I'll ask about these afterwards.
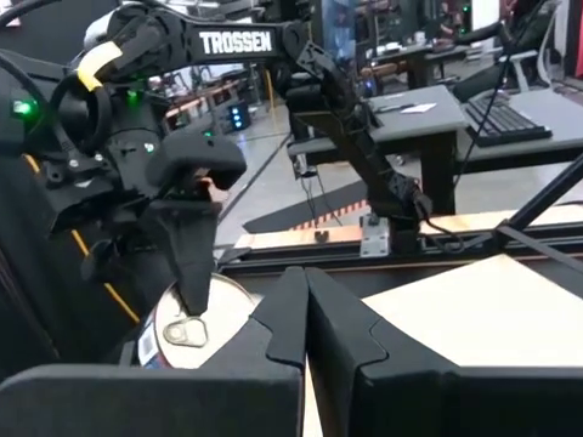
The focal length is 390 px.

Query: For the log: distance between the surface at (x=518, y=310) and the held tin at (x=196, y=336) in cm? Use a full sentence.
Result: The held tin at (x=196, y=336) lies at a distance from the surface at (x=518, y=310) of about 28.3 cm.
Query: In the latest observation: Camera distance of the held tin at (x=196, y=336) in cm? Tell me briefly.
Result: The held tin at (x=196, y=336) sits 25.0 cm from the camera.
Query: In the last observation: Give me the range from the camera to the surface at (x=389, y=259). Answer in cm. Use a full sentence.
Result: Looking through the camera, the surface at (x=389, y=259) is about 73.9 cm away.
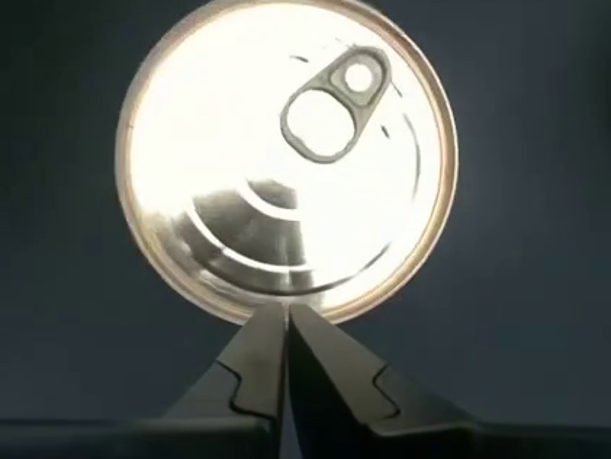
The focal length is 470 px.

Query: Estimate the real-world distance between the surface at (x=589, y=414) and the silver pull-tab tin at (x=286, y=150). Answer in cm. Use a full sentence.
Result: A string stretched from the surface at (x=589, y=414) to the silver pull-tab tin at (x=286, y=150) would measure 14.7 cm.
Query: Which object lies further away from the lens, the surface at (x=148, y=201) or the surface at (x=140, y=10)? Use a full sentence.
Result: Given the surface at (x=148, y=201) and the surface at (x=140, y=10), the farther one from the lens is the surface at (x=140, y=10).
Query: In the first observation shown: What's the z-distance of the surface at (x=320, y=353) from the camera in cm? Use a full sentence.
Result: Seen from the camera, the surface at (x=320, y=353) lies at a depth of 8.7 cm.
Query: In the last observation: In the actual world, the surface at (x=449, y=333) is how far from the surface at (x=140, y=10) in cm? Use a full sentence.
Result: The segment joining the surface at (x=449, y=333) and the surface at (x=140, y=10) has a length of 15.4 cm.
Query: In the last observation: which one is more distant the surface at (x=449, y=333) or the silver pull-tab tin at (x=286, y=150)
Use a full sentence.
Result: Of the two, the surface at (x=449, y=333) and the silver pull-tab tin at (x=286, y=150), the farther is the surface at (x=449, y=333).
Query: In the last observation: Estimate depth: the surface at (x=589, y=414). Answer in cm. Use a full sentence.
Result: The surface at (x=589, y=414) lies at roughly 17.8 cm from the camera.
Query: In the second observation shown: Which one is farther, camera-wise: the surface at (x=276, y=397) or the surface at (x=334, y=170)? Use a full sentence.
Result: Of the surface at (x=276, y=397) and the surface at (x=334, y=170), the camera is farther from the surface at (x=334, y=170).
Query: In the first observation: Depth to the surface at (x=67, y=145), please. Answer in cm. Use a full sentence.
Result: Seen from the camera, the surface at (x=67, y=145) lies at a depth of 28.9 cm.
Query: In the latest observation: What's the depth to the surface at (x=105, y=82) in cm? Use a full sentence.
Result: Along the camera's viewing axis, the surface at (x=105, y=82) is 15.4 cm out.
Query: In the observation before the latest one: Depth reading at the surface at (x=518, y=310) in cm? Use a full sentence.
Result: The surface at (x=518, y=310) lies at roughly 35.6 cm from the camera.
